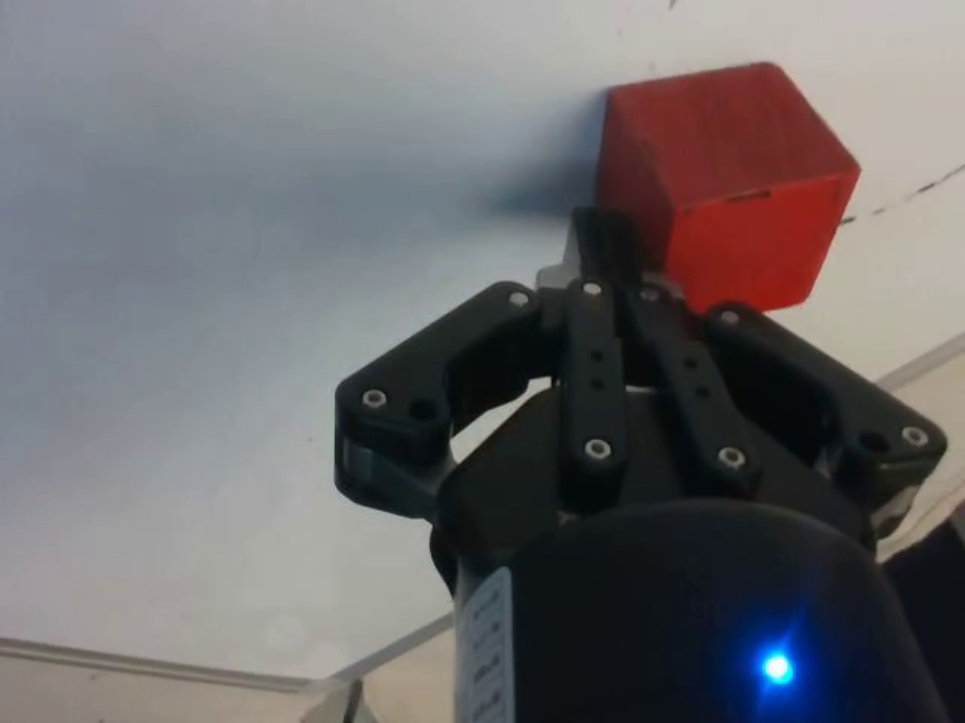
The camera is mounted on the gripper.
Question: To pick up the cube, how wide is it across?
Options: 7.0cm | 3.2cm
Answer: 7.0cm

Question: how far away is the cube from the camera in this shot
Options: 22.0cm | 12.1cm
Answer: 22.0cm

